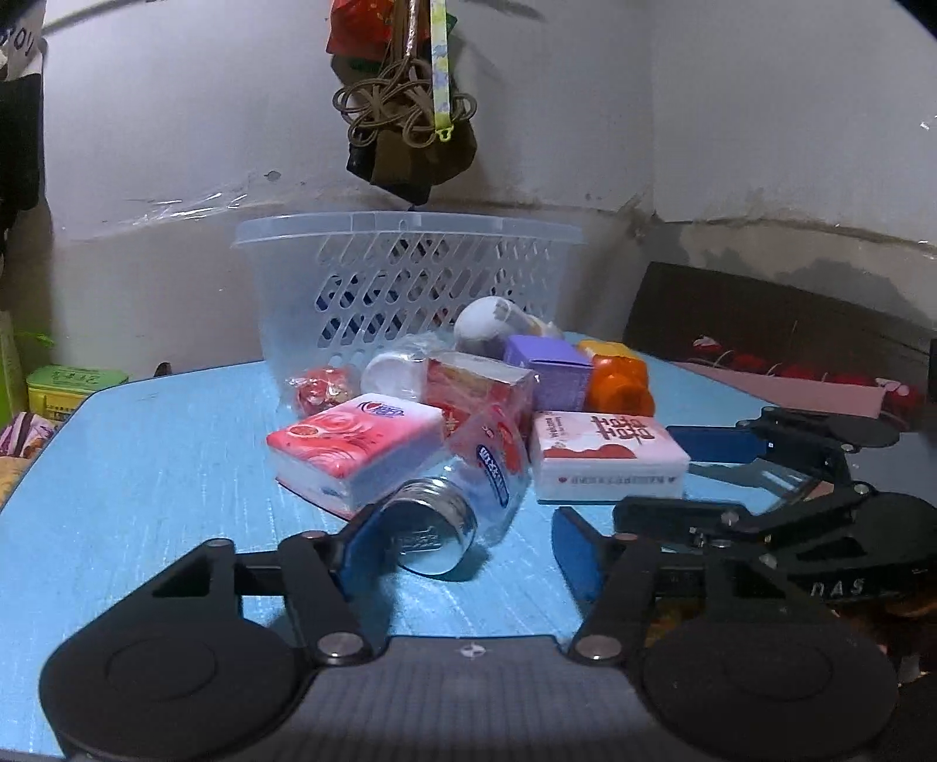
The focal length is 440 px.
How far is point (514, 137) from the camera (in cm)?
105.8
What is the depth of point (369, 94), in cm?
71.1
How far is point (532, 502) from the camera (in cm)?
19.2
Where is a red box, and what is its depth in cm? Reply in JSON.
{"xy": [474, 387], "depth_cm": 21.1}
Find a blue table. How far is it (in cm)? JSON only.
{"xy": [146, 469], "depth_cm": 19.9}
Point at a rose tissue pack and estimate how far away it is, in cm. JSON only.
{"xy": [358, 451], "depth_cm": 17.4}
